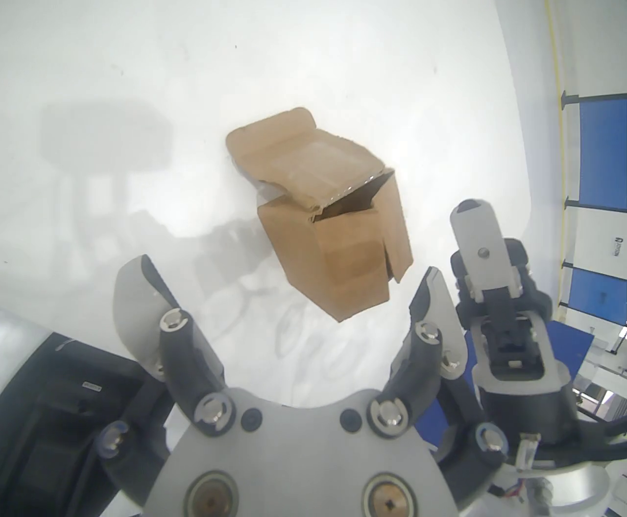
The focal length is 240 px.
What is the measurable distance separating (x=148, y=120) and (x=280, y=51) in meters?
0.110

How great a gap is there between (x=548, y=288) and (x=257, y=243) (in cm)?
466.8

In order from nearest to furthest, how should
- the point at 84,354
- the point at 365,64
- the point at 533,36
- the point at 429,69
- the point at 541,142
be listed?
the point at 84,354, the point at 365,64, the point at 429,69, the point at 533,36, the point at 541,142

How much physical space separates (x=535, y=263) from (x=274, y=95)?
364.7cm

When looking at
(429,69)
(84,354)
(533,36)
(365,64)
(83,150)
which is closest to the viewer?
(83,150)

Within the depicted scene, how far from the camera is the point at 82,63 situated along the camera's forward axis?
0.392 ft

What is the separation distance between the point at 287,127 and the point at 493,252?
166mm

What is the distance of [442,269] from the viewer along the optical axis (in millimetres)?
375

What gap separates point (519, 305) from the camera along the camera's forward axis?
120 mm

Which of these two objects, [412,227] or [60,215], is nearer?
[60,215]

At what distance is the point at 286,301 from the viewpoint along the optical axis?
0.238 meters

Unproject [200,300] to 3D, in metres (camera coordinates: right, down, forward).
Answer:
(-0.086, 0.035, 0.193)

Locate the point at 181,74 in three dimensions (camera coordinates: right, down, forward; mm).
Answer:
(-80, -120, 145)

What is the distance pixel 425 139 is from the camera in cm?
27.7

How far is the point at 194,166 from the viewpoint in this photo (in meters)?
0.165

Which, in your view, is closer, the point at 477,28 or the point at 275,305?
the point at 275,305

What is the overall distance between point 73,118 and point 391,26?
0.905ft

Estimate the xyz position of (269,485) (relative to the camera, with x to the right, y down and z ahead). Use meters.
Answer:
(-0.008, 0.049, 0.048)

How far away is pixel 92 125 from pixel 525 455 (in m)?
0.320

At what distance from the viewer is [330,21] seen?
0.183m

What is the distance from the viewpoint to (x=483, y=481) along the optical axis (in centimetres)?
5.7

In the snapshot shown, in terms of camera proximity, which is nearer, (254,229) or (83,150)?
(83,150)

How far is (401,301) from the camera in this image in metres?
0.342
